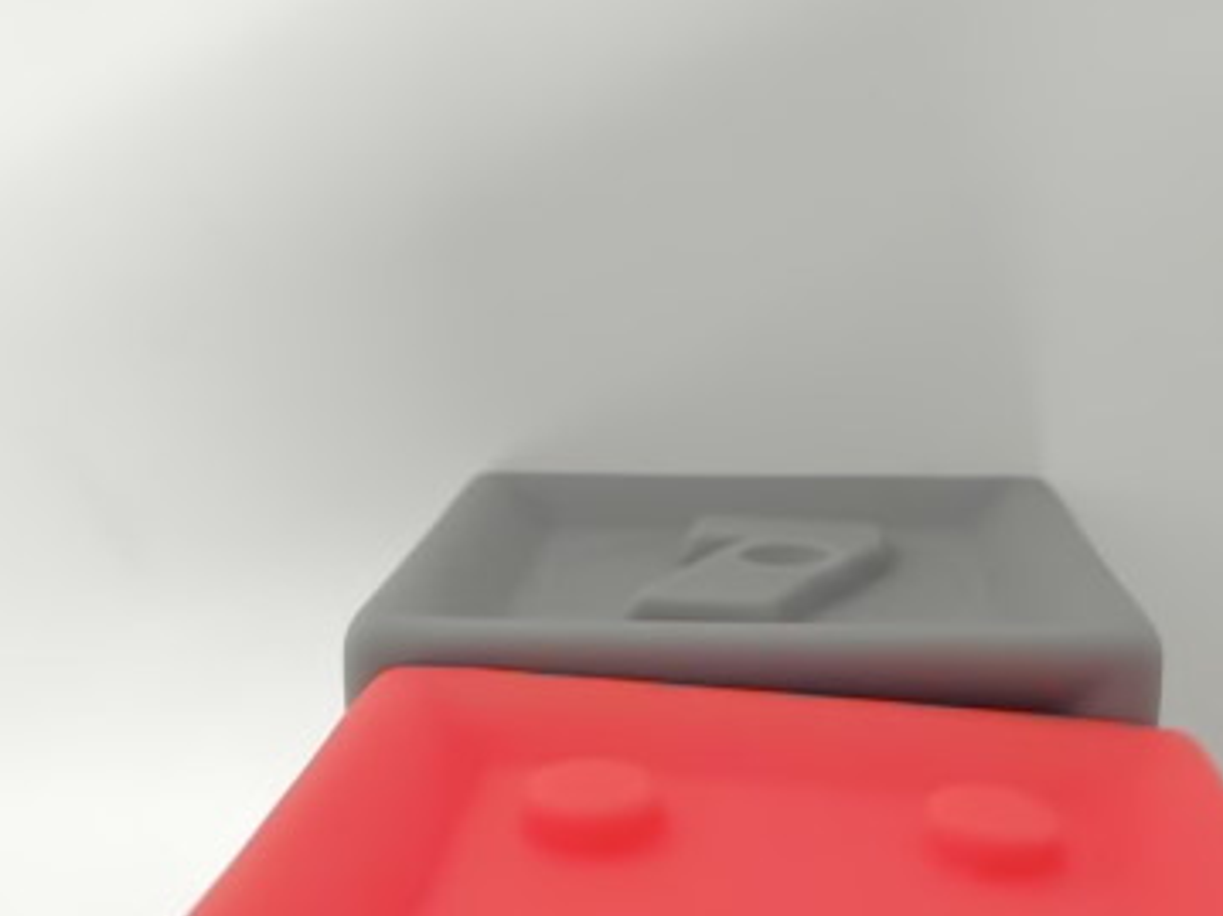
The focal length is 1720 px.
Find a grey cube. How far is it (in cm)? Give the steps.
Position in the image: (877, 587)
Edges: (392, 578), (1131, 601)
Size in the image = √((1131 - 392)² + (601 - 578)²) = 739 px
Actual size ≈ 5.3 cm
Distance from the camera = focal length × actual size / size in the image = 1720 × 5.3 / 739 = 12.3 cm
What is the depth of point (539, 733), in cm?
9.9
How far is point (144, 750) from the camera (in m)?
0.170
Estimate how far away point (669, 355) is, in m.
0.159
